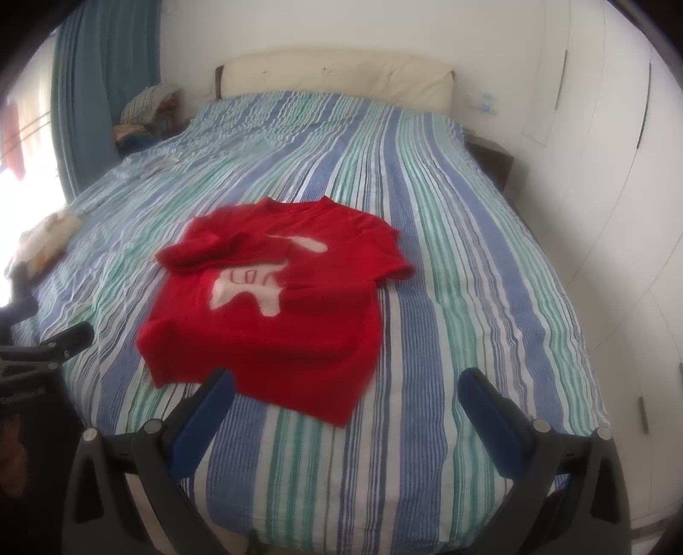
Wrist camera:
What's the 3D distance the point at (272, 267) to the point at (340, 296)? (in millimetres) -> ~126 millimetres
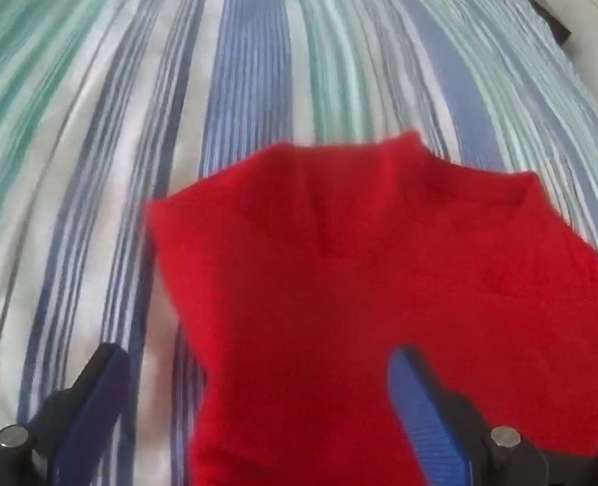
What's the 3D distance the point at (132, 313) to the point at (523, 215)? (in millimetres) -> ~285 millimetres
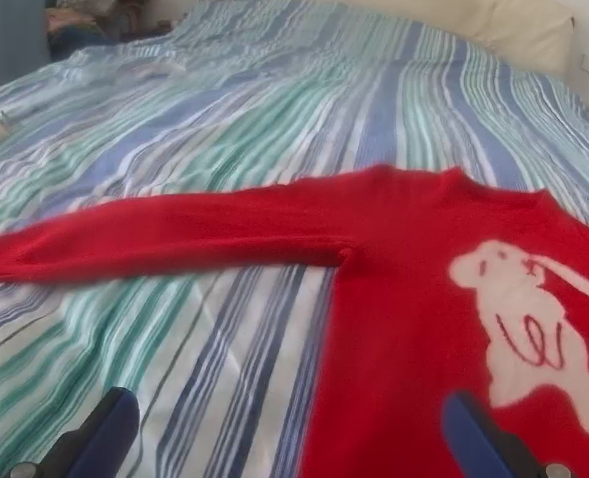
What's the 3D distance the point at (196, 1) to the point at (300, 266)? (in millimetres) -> ~2126 millimetres
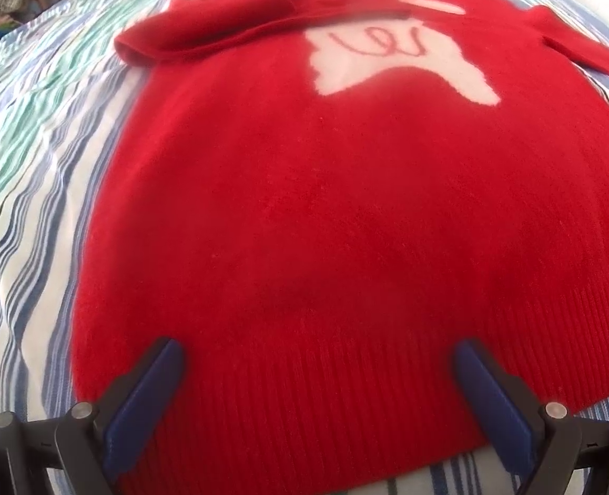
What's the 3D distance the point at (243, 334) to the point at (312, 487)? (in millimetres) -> ~53 millimetres
